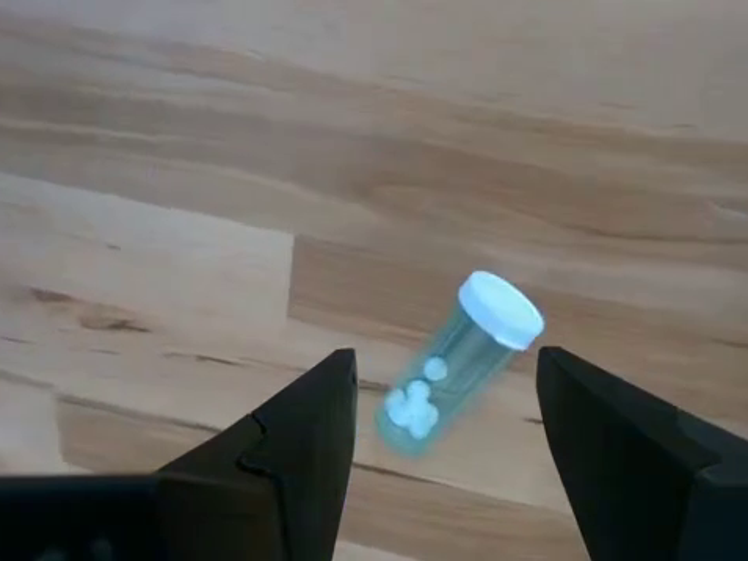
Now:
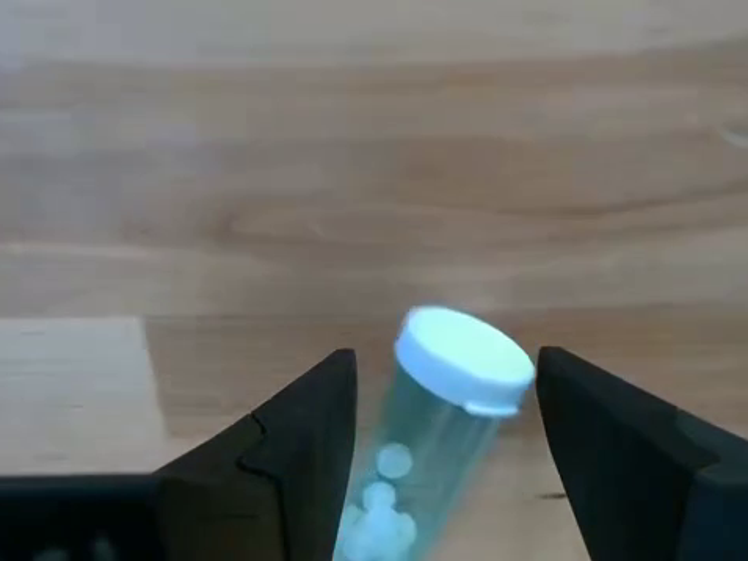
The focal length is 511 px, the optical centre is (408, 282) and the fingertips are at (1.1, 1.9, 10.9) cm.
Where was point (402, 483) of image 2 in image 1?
[436, 386]
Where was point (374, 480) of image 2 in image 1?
[419, 379]
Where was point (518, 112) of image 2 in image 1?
[577, 159]
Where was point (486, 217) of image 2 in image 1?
[538, 221]
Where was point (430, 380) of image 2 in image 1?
[476, 316]
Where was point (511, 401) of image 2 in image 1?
[524, 345]
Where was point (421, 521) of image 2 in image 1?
[441, 413]
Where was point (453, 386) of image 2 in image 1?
[490, 324]
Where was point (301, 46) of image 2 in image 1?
[451, 87]
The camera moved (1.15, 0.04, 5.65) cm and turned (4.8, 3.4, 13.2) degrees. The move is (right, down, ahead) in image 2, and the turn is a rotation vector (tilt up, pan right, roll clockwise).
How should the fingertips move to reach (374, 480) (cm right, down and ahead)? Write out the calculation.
In image 1: (419, 379)
Lens distortion: small
Corrected for the turn = (419, 379) rotated by (-4.8, -3.4, -13.2) degrees = (416, 422)
Parallax in y = 422 - 480 = -58 px
Pixels from centre = 422 - 282 = 140 px
Depth = (focal length * move down - pixels from centre * move ahead) / parallax = (511 * 0.04 - 140 * 5.65) / (-58) = (20.44 - 791) / (-58) = -770.56 / (-58) = 13.3 cm
Right of the camera = (x - centre x) * depth / focal length = (374 - 408) * 13.3 / 511 = -0.9 cm
Down from the camera = (y - centre y) * depth / focal length = (480 - 282) * 13.3 / 511 = 5.2 cm
From the fingertips = (right, down, depth) - fingertips = (-0.9, 5.2, 13.3) - (1.1, 1.9, 10.9) = (-2.0, 3.3, 2.4) cm
Between the fingers? no
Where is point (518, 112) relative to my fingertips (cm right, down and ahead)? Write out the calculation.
In image 1: (577, 159)
Lens distortion: small
Corrected for the turn = (577, 159) rotated by (-4.8, -3.4, -13.2) degrees = (515, 174)
Parallax in y = 174 - 112 = 62 px
Pixels from centre = 174 - 282 = -108 px
Depth = (focal length * move down - pixels from centre * move ahead) / parallax = (511 * 0.04 - (-108) * 5.65) / 62 = (20.44 - (-610.2)) / 62 = 630.64 / 62 = 10.2 cm
Right of the camera = (x - centre x) * depth / focal length = (518 - 408) * 10.2 / 511 = 2.2 cm
Down from the camera = (y - centre y) * depth / focal length = (112 - 282) * 10.2 / 511 = -3.4 cm
From the fingertips = (right, down, depth) - fingertips = (2.2, -3.4, 10.2) - (1.1, 1.9, 10.9) = (1.1, -5.3, -0.7) cm
Between the fingers? no
